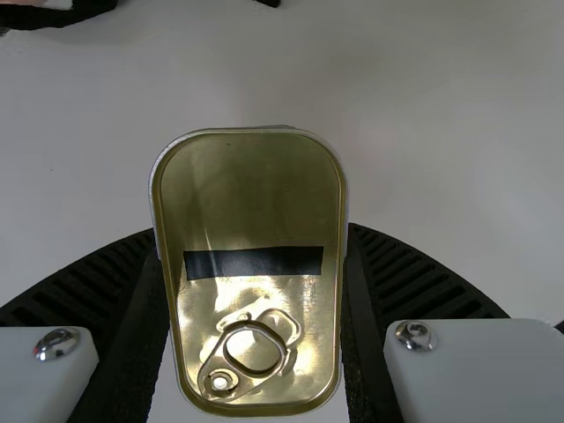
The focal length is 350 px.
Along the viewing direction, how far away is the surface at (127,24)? 8 inches.
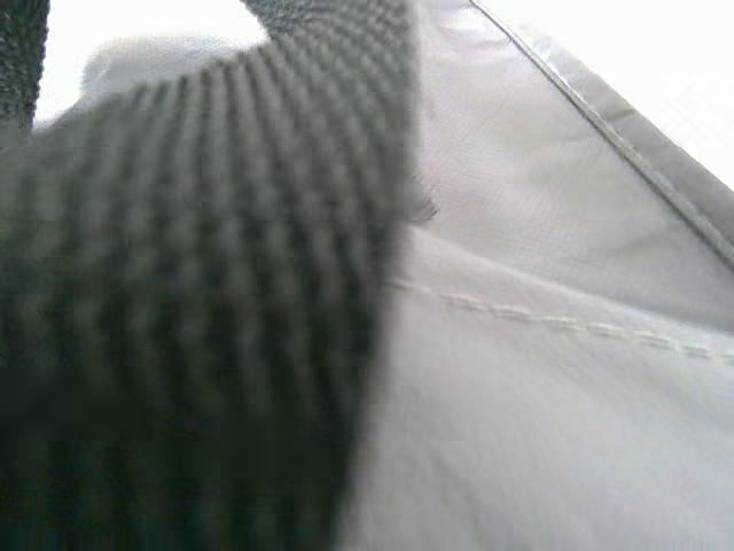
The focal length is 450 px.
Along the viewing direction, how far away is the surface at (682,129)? 10 inches.
